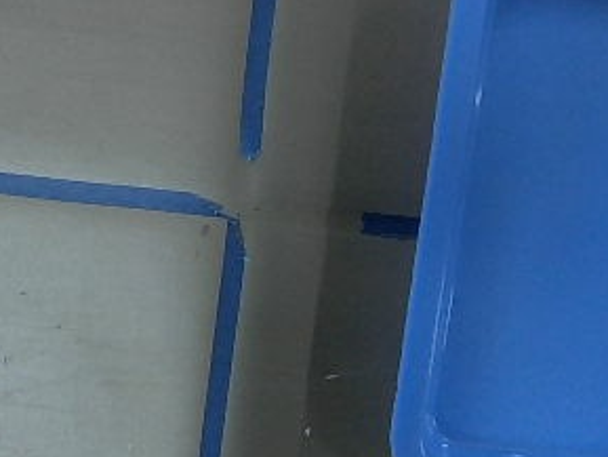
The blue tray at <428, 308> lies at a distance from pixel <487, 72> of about 109 mm.
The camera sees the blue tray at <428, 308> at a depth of 428 mm.
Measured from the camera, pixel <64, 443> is 458 mm away.
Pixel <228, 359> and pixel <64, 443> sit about 90 mm from each other.
